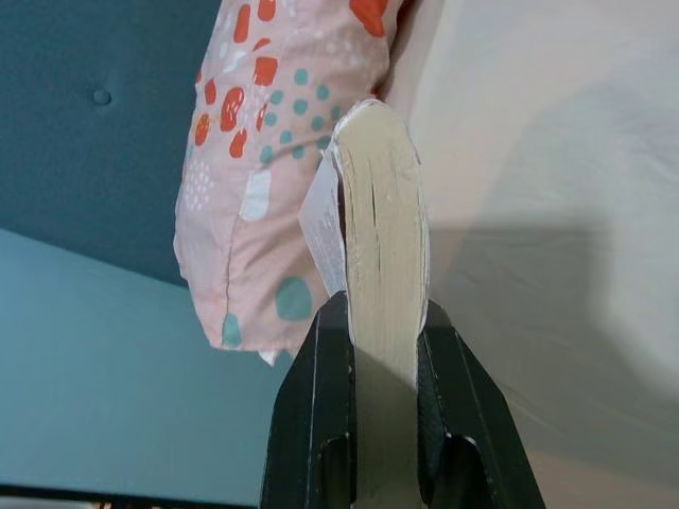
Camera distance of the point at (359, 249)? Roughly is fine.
3 inches

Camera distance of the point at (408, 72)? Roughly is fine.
18 inches

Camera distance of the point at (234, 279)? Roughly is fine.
17 inches

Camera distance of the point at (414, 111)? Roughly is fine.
17 inches

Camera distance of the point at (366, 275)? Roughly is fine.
3 inches

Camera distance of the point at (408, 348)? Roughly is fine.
3 inches

